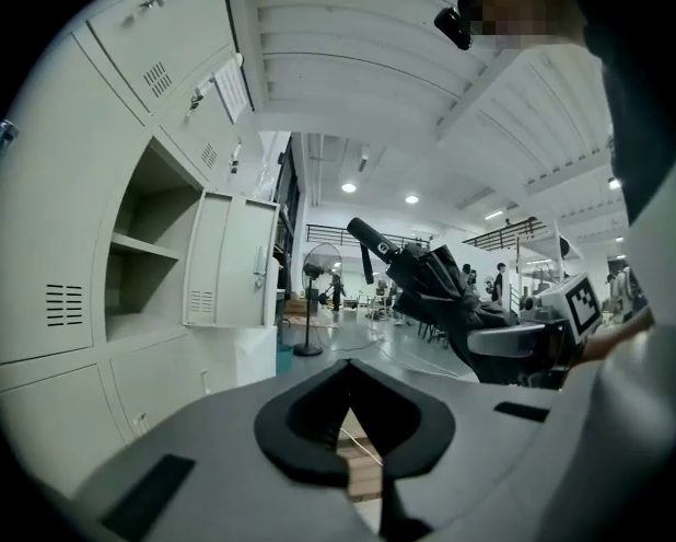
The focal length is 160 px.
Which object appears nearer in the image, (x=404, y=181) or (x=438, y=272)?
(x=438, y=272)

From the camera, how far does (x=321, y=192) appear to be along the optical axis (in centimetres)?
635.3

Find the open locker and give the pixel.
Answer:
(144, 266)

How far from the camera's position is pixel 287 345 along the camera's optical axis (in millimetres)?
1309

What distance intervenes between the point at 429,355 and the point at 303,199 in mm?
6452

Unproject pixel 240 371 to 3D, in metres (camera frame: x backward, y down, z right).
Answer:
(-0.656, 0.481, -0.474)

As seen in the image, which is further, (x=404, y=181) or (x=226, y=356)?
(x=404, y=181)

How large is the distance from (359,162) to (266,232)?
5461 mm

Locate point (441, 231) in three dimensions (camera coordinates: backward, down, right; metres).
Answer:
(-5.885, -1.608, 4.147)

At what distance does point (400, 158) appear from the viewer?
13.298ft

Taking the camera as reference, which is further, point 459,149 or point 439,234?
point 439,234

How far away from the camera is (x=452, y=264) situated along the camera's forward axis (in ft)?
0.587

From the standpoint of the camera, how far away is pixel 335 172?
5274 millimetres

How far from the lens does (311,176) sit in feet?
18.212

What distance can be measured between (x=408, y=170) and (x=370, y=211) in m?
2.423

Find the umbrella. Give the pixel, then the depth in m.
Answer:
(430, 280), 0.177 m

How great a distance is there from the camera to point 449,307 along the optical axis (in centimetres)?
16.8

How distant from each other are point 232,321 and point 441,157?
8.095ft

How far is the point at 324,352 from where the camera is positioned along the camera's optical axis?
192.6cm
